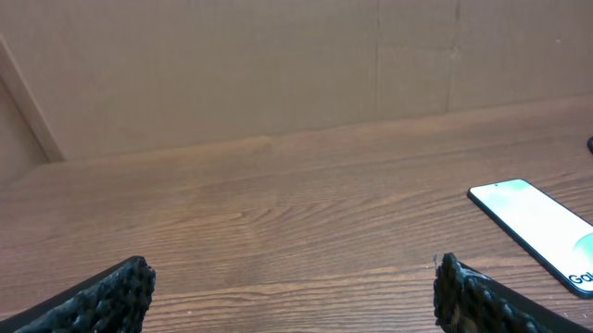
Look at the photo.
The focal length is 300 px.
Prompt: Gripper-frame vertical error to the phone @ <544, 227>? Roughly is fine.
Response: 12 cm down

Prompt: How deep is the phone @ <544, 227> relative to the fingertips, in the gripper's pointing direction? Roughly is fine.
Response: around 18 cm

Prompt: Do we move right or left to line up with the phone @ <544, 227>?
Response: right

